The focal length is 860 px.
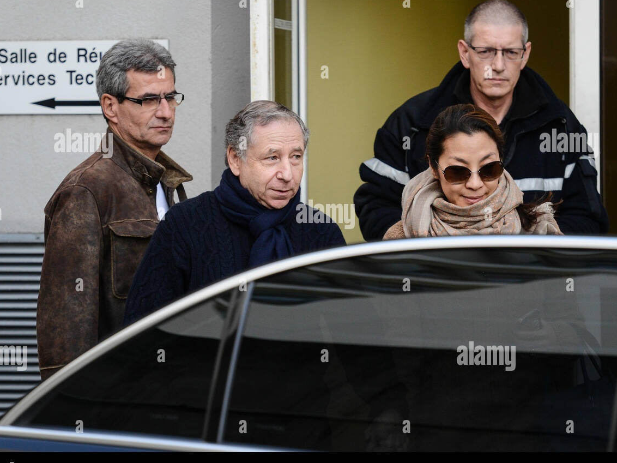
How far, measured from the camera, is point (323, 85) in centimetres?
537

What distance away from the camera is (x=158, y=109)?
128 inches

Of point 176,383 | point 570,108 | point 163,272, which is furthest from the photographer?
point 570,108

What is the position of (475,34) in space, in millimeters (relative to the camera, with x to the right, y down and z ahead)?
(711, -838, 3640)

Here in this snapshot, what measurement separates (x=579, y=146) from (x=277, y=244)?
155cm

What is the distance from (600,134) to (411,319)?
11.4ft

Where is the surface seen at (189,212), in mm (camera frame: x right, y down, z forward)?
(-385, -60, 2776)

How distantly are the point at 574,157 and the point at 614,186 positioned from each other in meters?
1.63

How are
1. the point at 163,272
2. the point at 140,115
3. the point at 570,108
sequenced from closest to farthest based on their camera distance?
the point at 163,272 → the point at 140,115 → the point at 570,108

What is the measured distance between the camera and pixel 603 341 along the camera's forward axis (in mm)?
1658

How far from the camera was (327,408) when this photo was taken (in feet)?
5.78

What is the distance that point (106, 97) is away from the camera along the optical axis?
128 inches

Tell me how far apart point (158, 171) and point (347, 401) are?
1728 millimetres

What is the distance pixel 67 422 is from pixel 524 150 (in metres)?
2.33

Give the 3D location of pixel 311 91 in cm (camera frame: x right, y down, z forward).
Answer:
(2, -87, 535)

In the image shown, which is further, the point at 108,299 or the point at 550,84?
the point at 550,84

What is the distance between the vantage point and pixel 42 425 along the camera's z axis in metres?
1.96

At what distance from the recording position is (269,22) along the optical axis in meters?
4.85

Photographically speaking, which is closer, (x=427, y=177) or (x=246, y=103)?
(x=427, y=177)

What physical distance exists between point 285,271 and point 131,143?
5.26 ft

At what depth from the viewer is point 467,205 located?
281cm

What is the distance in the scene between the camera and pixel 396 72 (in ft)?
17.8
